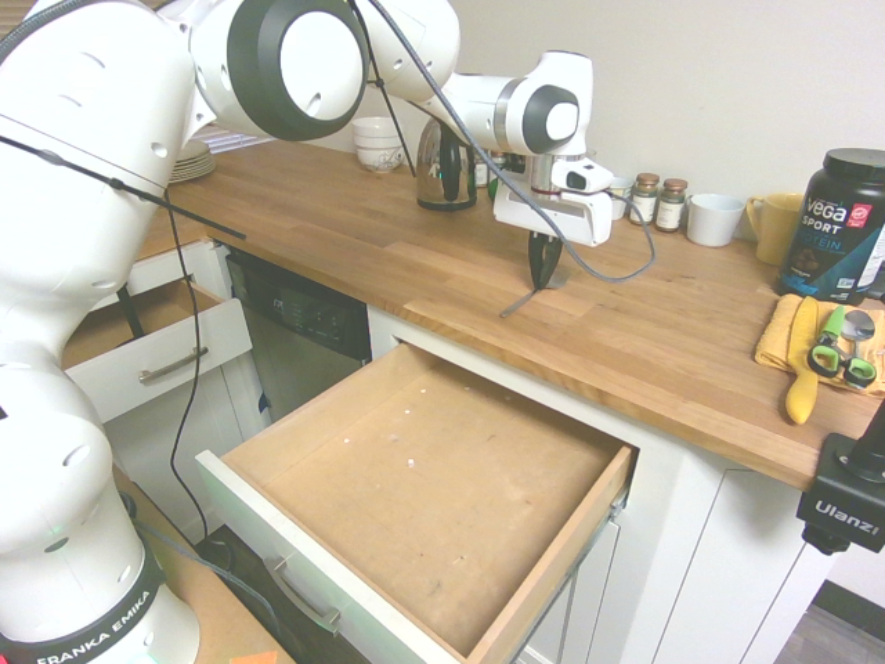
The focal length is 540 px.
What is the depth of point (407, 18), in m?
0.464
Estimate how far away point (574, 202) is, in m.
0.780
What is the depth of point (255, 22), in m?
0.340
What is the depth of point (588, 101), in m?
0.736
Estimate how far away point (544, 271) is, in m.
0.868
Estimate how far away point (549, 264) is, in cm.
85.6
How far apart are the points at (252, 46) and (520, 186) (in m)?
0.554
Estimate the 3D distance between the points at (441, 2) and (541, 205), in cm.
38.3
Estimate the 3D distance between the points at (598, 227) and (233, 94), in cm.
53.6
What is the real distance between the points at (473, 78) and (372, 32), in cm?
30.2
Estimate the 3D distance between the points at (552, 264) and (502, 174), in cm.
16.8
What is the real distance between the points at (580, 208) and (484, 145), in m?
0.166
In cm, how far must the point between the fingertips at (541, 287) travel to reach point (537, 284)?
1.3
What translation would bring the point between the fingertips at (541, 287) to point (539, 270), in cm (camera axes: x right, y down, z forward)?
-0.5, -2.6, -1.7
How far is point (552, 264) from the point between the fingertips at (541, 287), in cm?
4.8
